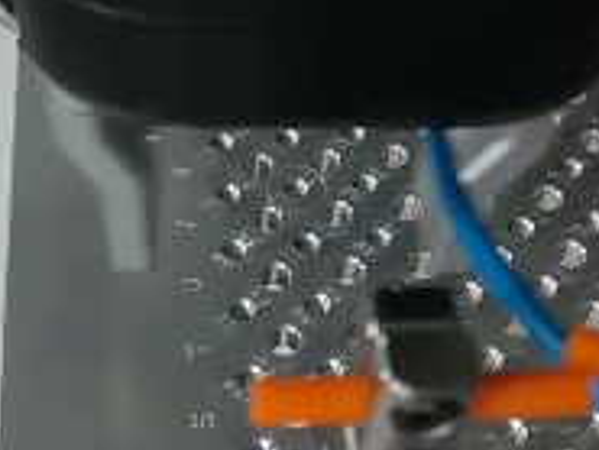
Question: I'd like the distance from the camera to point (422,257).
Answer: Somewhere near 10.7 inches.

Question: Judging from the image, how far is point (137,309) from point (419,351)?
Answer: Close to 8.0 inches.

Question: So which is further, point (351,302) or point (419,351)?
Answer: Point (351,302) is the farther one.

Question: hey which is further back, point (137,309) or point (425,438)
Answer: I think point (137,309).

Question: How far do you reckon point (153,173) is from point (422,257)?
Answer: I get 3.2 inches.

Question: Any idea how far point (425,438) is from point (351,302)?
Answer: About 7.8 inches, straight-line.

